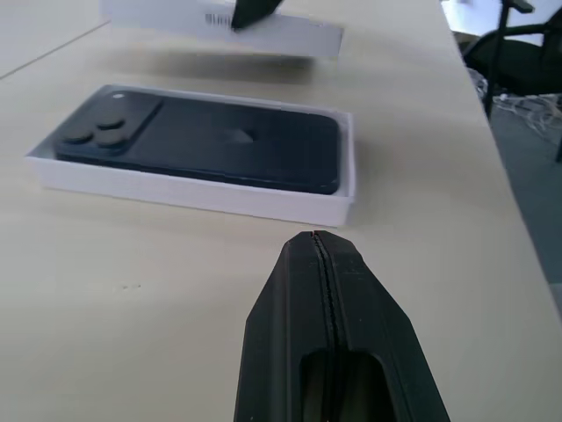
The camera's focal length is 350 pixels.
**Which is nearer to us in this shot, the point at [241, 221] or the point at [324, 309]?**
The point at [324, 309]

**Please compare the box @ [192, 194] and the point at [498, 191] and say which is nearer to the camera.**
The box @ [192, 194]

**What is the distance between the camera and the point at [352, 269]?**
0.072 m

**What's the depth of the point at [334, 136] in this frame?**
0.205 m

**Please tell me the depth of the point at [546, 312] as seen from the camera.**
0.158 m

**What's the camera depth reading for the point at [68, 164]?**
0.180 m

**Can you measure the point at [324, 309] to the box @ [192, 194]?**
0.133 m

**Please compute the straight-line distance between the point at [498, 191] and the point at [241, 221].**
0.161 m

